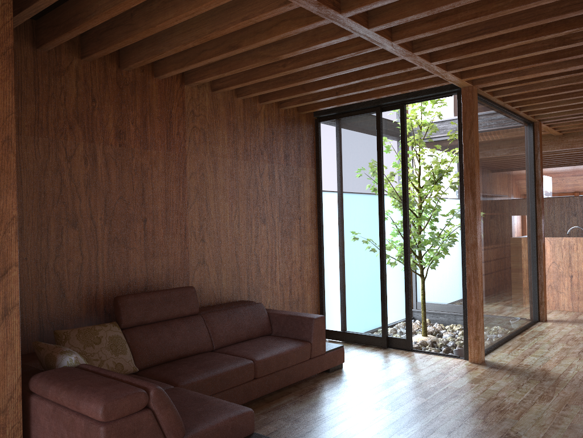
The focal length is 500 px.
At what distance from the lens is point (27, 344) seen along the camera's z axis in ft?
9.79

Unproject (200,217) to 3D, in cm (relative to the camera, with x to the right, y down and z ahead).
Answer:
(-79, -3, 402)

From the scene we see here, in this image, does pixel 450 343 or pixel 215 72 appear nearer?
pixel 215 72

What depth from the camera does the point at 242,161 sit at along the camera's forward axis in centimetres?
440

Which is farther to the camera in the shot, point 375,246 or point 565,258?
point 565,258

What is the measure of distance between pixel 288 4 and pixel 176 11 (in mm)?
599

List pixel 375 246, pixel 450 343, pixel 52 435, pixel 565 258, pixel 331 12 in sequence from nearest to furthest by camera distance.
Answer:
pixel 52 435 < pixel 331 12 < pixel 375 246 < pixel 450 343 < pixel 565 258

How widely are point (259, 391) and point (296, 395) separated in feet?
0.97

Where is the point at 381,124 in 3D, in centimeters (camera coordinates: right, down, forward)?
(77, -92, 475)

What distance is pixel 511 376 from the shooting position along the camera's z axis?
381 centimetres

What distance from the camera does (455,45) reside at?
11.2ft

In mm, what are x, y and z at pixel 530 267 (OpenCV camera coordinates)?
(2590, 508, 5670)

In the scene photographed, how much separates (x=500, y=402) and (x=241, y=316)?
75.3 inches

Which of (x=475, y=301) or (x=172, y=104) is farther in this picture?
(x=475, y=301)

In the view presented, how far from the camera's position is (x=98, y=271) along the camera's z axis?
3338 millimetres

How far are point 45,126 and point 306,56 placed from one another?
5.77 ft

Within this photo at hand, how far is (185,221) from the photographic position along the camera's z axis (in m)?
3.91

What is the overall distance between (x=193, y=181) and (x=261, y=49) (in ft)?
3.81

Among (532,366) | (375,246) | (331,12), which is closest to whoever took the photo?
(331,12)

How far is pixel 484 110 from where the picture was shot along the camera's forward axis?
4.61 metres

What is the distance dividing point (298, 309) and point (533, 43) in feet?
9.93

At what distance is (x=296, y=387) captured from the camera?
3.69 m

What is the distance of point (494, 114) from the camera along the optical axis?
4829 mm
